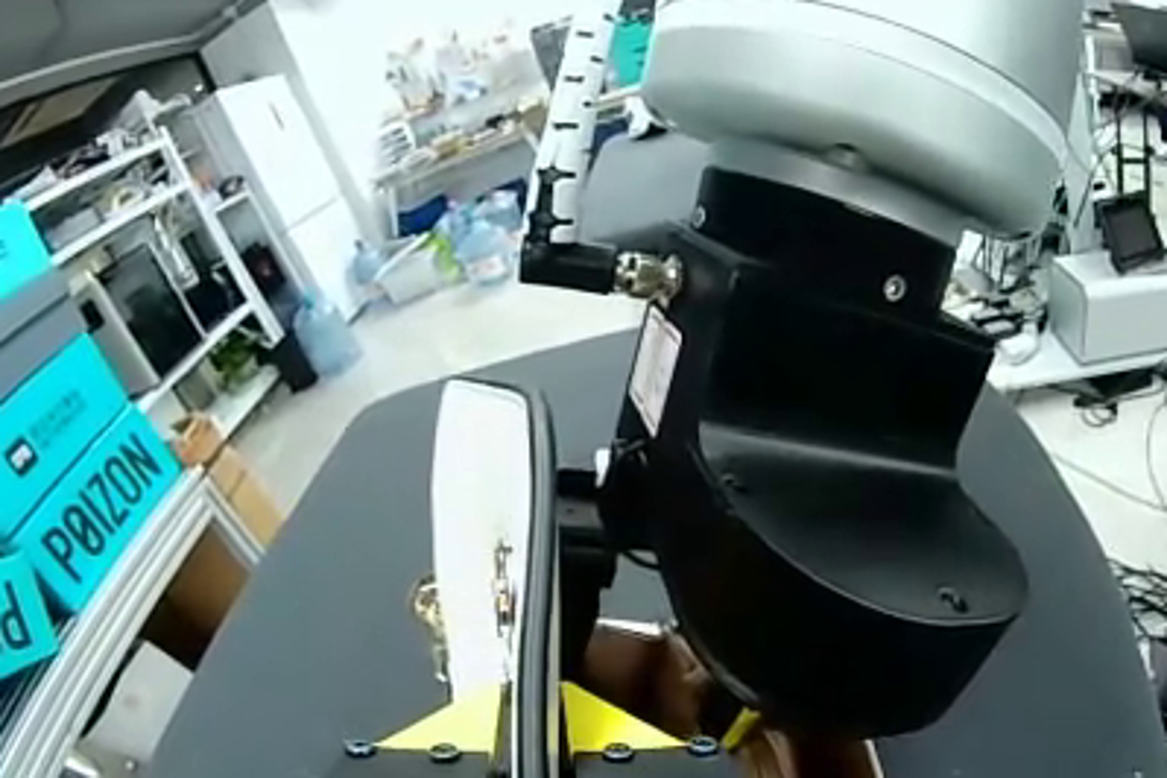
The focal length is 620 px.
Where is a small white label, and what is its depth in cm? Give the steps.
Position in the image: (659, 349)
Opposite edges: (642, 417), (665, 320)
Span in the image = √((665 - 642)² + (417 - 320)²) = 100 px
Physical span ≈ 2.4 cm
Depth = focal length × physical span / span in the image = 620 × 2.4 / 100 = 14.9 cm
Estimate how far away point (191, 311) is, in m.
3.01
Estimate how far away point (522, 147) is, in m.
4.32
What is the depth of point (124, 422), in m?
0.88
